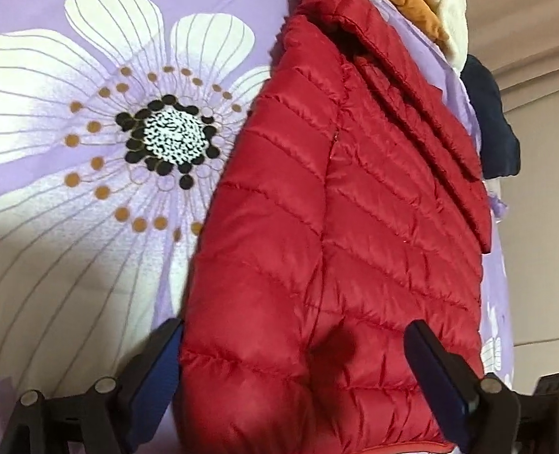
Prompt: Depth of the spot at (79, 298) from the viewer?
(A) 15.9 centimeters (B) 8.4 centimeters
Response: B

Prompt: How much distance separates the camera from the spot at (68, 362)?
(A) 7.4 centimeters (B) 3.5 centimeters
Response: A

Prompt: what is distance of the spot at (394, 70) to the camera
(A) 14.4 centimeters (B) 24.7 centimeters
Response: B

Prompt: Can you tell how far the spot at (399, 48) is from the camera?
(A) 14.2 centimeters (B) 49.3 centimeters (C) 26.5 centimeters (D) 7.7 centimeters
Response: C

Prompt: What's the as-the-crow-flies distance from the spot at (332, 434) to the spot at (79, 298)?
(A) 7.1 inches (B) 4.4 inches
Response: B

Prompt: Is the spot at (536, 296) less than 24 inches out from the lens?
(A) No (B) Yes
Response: A

